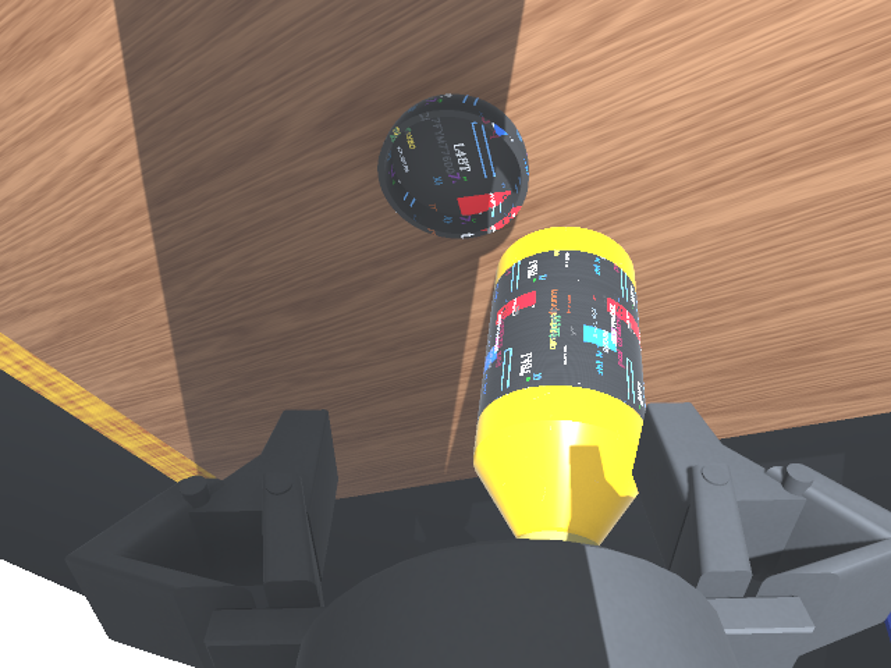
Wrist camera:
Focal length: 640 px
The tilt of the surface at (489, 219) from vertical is 6 deg.
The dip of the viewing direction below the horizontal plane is 41 deg.
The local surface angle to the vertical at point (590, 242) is 0 deg.
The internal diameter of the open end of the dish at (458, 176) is 5 centimeters.
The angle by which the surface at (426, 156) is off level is 0 deg.
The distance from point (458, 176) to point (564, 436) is 11 centimeters.
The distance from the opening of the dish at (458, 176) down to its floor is 1 centimeter.
